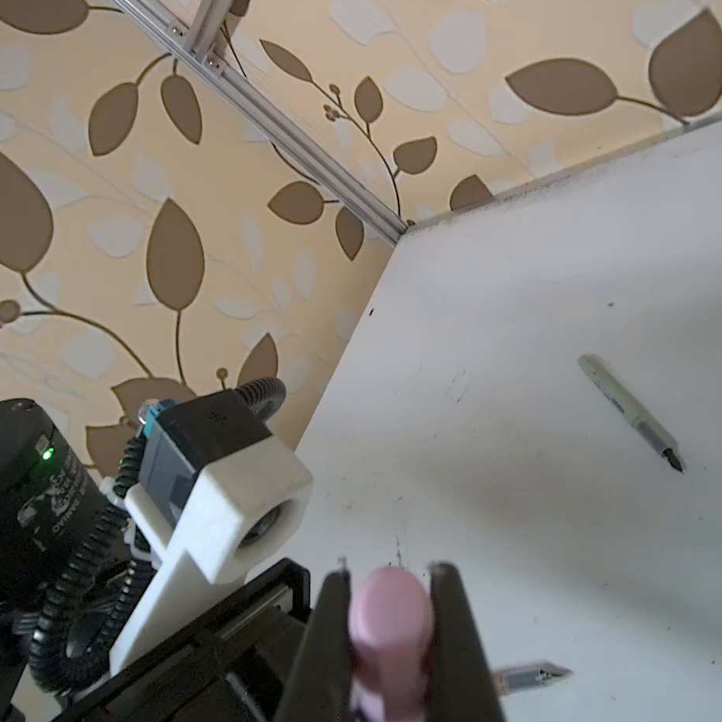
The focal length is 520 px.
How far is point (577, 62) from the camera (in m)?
0.519
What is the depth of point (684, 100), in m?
0.497
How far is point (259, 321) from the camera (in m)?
0.844
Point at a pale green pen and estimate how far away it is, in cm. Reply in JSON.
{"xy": [631, 410], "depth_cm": 37.2}
